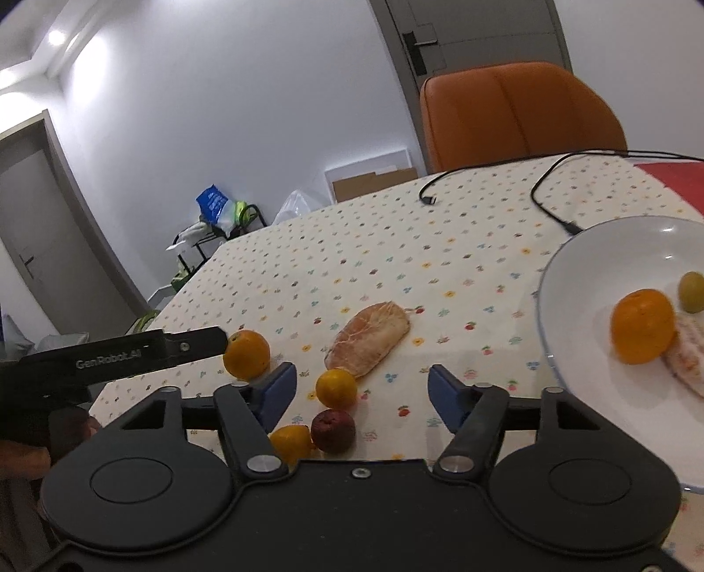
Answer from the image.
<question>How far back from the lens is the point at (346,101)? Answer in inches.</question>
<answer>Maybe 56.9 in.</answer>
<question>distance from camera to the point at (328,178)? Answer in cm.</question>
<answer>It's 167.8 cm away.</answer>
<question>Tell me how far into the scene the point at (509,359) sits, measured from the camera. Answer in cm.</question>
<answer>Depth: 18.1 cm.</answer>
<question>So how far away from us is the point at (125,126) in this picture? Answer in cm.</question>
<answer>That's 159.2 cm.</answer>
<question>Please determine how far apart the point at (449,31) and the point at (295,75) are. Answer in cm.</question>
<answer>Just about 79.2 cm.</answer>
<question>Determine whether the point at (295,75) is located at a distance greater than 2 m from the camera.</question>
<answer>no</answer>
